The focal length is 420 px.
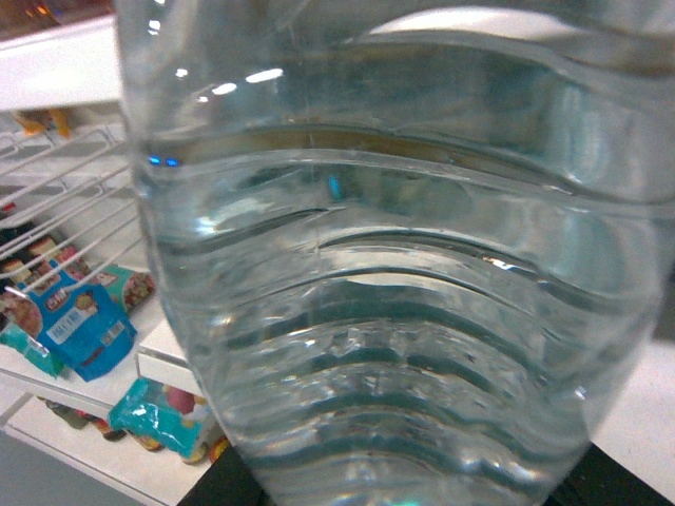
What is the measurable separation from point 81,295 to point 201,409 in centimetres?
30.9

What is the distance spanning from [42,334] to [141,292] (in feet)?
0.726

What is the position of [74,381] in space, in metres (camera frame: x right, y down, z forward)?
(-0.510, 0.222, 0.783)

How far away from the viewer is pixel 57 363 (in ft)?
2.569

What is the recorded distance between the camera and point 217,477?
73 mm

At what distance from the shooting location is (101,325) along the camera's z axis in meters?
0.761

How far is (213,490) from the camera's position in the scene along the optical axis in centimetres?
7.0

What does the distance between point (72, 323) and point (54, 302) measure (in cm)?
4.7

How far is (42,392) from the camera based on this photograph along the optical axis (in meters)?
0.796

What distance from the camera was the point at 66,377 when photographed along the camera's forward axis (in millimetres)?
790

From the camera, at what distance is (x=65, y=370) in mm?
798

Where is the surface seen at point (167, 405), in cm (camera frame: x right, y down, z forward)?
(-27.4, 21.8, 64.2)

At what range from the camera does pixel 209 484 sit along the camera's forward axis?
0.072 metres

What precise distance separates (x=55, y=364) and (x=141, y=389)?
0.229m

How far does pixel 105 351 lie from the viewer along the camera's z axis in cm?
77.4

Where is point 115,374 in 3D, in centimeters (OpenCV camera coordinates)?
(-42.7, 20.7, 77.4)
